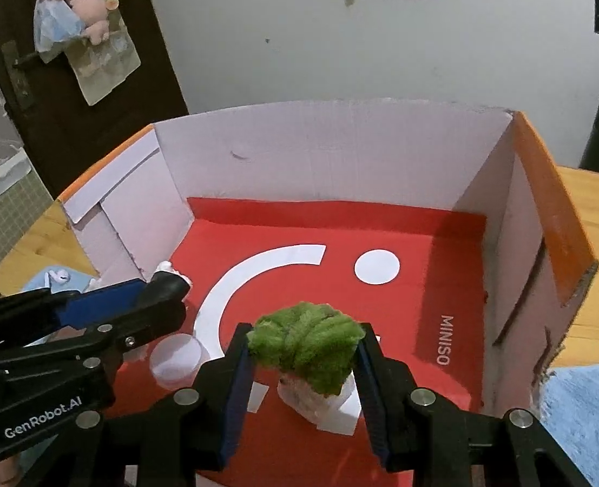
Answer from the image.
Could you estimate how far the point at (459,383) is from the camera? Round it. Answer in a sentence. The point at (459,383) sits about 16 centimeters away.
The point at (442,105) is how far from the camera? Round it. Tell me briefly. About 18 centimeters from the camera.
Is it the point at (210,44) or the point at (278,108) that's farther from the camera? Answer in a sentence. The point at (210,44) is more distant.
Find the distance between the point at (359,198) and the camera. Round it. Tell me briefly. Approximately 25 centimeters.
Tell me which of the point at (110,136) and the point at (144,215) sits nearer to the lens. Tell me briefly. Going with the point at (144,215).
I'd like to know the distance between the point at (359,198) and the point at (210,44). Round it. Tell me briefly. Estimated: 137 centimeters.
How much is the distance from the point at (442,105) to the point at (459,383)? Round it. Tell me briefly. Approximately 16 centimeters.
